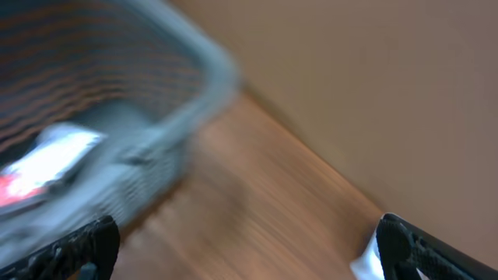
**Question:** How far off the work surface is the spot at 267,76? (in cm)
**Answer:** about 12.2 centimeters

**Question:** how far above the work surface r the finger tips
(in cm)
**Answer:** about 40.6 centimeters

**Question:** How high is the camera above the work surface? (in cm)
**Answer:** about 50.1 centimeters

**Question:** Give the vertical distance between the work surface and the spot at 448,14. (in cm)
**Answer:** about 38.9 centimeters

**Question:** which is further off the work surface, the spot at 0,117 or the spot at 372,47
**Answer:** the spot at 372,47

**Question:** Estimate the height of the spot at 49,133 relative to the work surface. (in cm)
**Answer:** about 3.4 centimeters

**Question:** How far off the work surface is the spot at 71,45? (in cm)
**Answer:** about 17.4 centimeters

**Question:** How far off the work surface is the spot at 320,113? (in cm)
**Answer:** about 12.5 centimeters

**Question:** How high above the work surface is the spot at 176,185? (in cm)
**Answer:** about 0.0 centimeters

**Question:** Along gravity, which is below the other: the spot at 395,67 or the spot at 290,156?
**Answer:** the spot at 290,156

